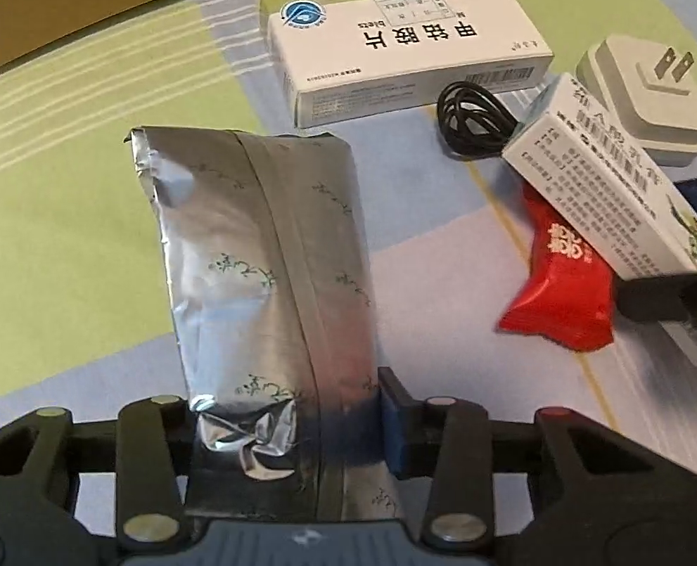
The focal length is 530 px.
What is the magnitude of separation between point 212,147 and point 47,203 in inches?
3.96

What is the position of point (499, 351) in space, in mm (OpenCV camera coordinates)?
(56, 25, 188)

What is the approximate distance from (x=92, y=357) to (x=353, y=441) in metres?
0.104

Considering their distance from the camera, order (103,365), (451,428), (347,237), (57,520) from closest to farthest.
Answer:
1. (57,520)
2. (451,428)
3. (347,237)
4. (103,365)

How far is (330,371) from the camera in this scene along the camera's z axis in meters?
0.120

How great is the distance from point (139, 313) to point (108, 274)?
20 mm

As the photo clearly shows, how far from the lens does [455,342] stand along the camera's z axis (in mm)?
187

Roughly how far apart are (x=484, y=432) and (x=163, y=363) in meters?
0.119

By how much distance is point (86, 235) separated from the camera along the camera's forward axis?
183 mm

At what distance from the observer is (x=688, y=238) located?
0.536ft

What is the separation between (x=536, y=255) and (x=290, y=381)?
115 millimetres

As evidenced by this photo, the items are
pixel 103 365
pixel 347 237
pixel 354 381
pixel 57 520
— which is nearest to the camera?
pixel 57 520

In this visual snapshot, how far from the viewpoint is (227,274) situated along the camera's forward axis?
0.115 metres

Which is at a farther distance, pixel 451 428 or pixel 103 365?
pixel 103 365

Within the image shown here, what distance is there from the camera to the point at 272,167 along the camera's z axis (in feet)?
0.453

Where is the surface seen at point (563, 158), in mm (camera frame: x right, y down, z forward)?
(72, -40, 161)

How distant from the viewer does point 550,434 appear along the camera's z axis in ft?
0.290

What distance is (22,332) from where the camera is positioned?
0.168 metres

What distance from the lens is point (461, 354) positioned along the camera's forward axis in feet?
0.610

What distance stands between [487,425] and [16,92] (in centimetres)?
23.8

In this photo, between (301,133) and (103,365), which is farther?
(301,133)

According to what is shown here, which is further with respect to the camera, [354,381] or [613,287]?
[613,287]

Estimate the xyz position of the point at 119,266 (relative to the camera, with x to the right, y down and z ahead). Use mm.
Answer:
(-84, -6, 181)
